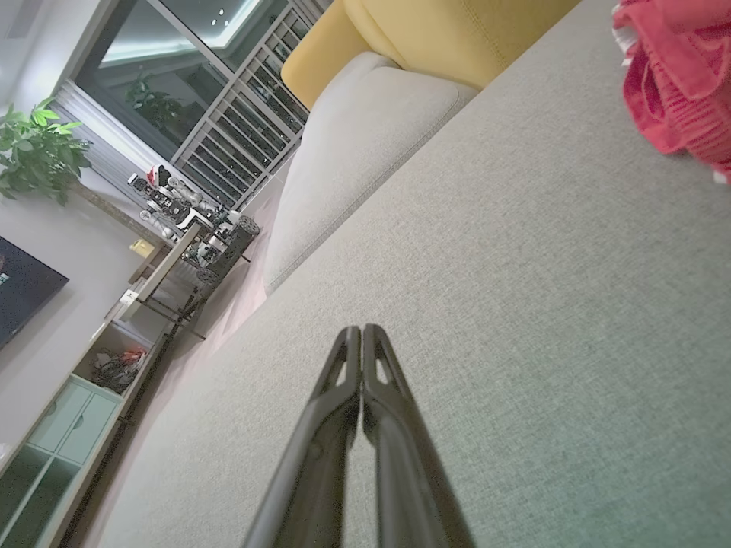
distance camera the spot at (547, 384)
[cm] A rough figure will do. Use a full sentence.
The distance between the lens and the spot at (547, 384) is 17 centimeters.
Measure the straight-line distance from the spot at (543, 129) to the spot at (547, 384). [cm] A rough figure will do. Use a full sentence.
A straight line from the spot at (543, 129) to the spot at (547, 384) would be 20 centimeters long.
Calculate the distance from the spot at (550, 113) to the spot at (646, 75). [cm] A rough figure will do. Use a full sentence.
The Euclidean distance from the spot at (550, 113) to the spot at (646, 75) measures 8 centimeters.
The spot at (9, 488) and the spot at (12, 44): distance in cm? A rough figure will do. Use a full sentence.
The spot at (9, 488) and the spot at (12, 44) are 354 centimeters apart.
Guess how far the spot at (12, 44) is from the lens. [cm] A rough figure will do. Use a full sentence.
In this image, the depth of the spot at (12, 44) is roughly 309 centimeters.
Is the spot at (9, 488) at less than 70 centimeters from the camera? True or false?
false
